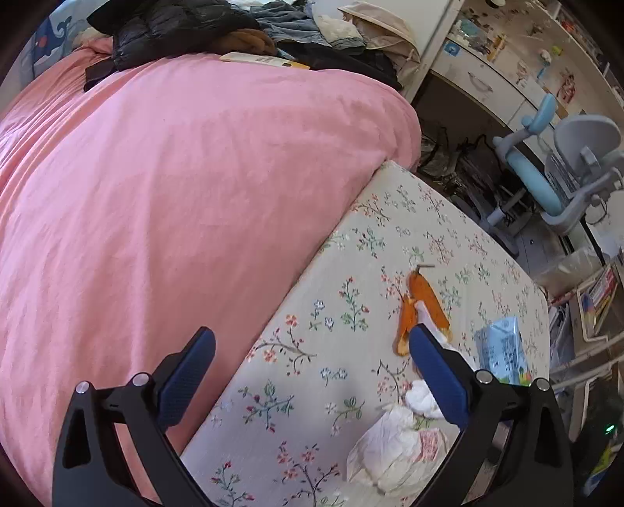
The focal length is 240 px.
Subtracting the depth of the pink quilted bedspread near <176, 175> from that of the cream floral-print sheet near <350, 234> gives 8.6 centimetres.
The photo places the point at <252, 234> at a depth of 19.3 centimetres.
Measured from the camera, the point at <441, 442> is 16.9 centimetres away.
